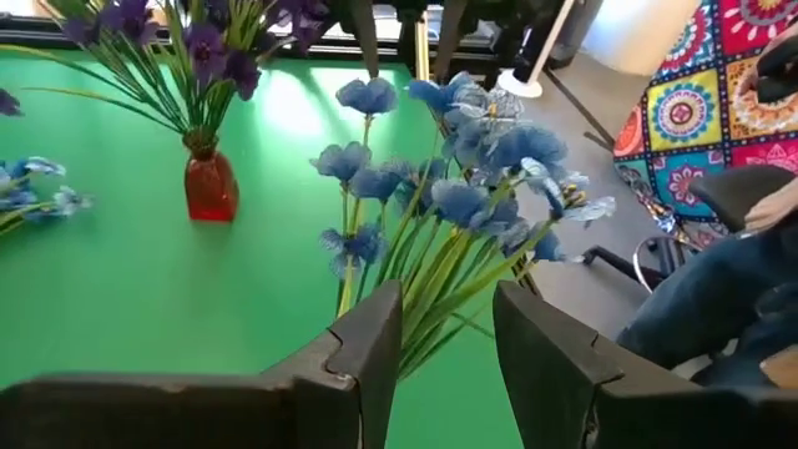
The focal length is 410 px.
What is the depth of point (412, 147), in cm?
68.1
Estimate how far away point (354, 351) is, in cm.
6.7
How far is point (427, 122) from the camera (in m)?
0.738
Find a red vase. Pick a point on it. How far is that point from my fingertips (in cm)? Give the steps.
Where the fingertips would meet: pixel (440, 299), depth: about 11.0 cm
Red vase: pixel (212, 186), depth: about 46.1 cm
Forward = object depth - fingertip depth = 46.1 - 11.0 = 35.1 cm
Right of the fingertips: about -22.8 cm
Down from the fingertips: about -6.7 cm
Distance = sqrt(forward^2 + right^2 + down^2) = sqrt(35.1^2 + (-22.8)^2 + (-6.7)^2) = 42.4 cm
